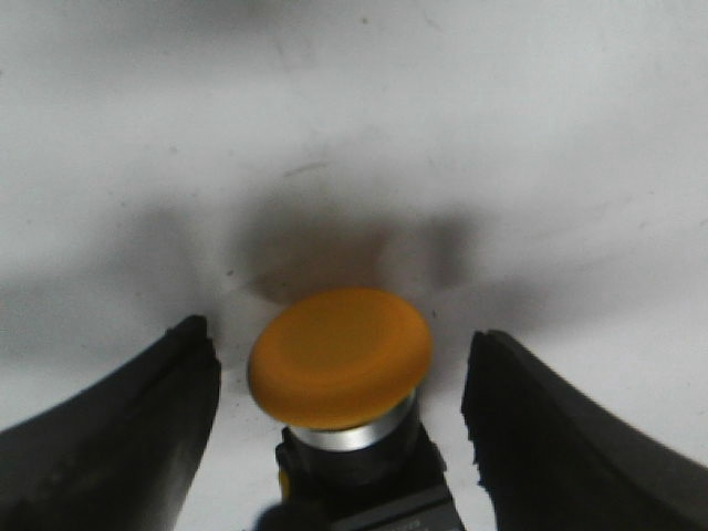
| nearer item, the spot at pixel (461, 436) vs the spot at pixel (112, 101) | The spot at pixel (112, 101). |
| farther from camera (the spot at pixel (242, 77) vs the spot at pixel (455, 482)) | The spot at pixel (455, 482). |
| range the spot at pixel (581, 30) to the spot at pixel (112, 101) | 3.8 inches. |
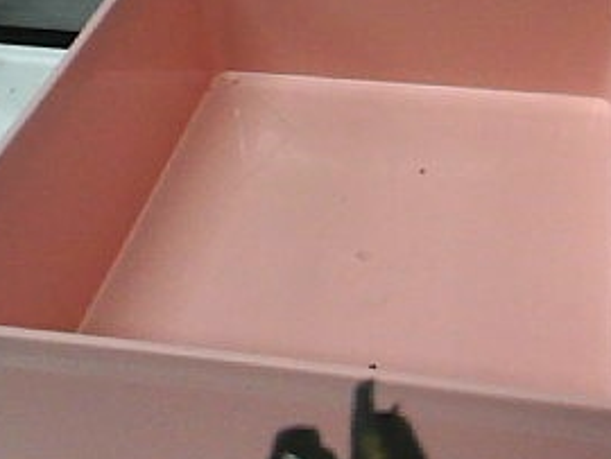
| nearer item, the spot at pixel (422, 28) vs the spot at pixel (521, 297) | The spot at pixel (521, 297). |
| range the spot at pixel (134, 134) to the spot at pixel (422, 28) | 6.6 inches. |
